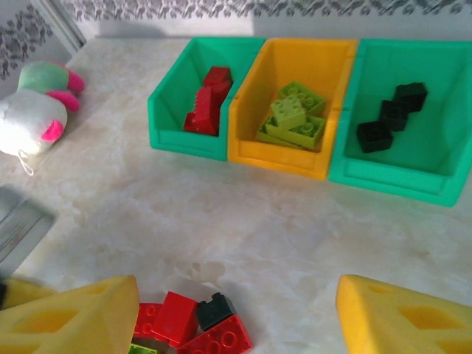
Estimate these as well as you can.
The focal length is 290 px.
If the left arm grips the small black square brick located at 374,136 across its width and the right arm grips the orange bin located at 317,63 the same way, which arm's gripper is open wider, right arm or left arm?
Right arm.
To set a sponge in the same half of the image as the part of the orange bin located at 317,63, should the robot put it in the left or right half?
Right.
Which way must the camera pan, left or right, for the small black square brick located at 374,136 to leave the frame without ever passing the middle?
Left.
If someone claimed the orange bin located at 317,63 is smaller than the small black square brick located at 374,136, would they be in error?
Yes.
